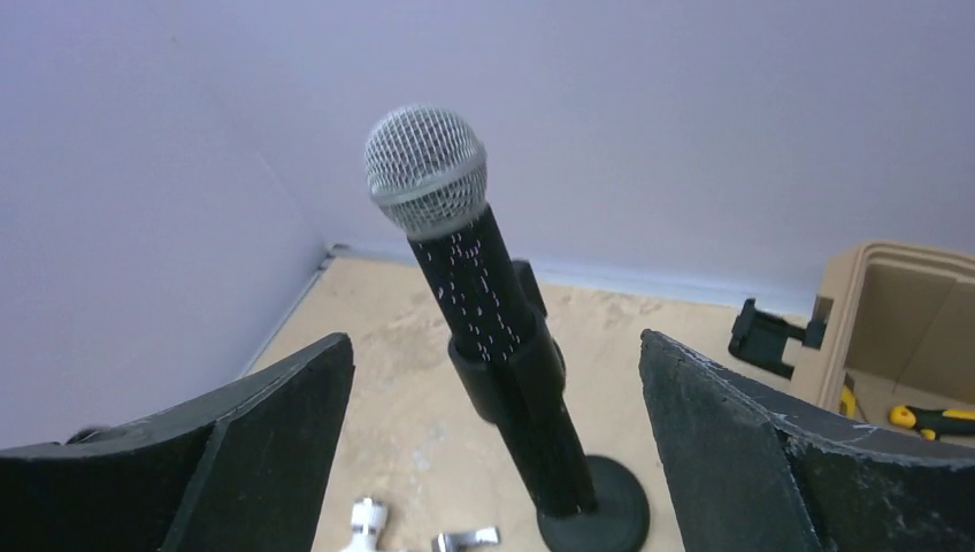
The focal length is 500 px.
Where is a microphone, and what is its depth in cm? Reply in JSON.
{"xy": [424, 148], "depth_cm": 18.8}
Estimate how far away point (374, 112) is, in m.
0.620
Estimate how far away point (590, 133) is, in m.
0.515
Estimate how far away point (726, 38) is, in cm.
39.2
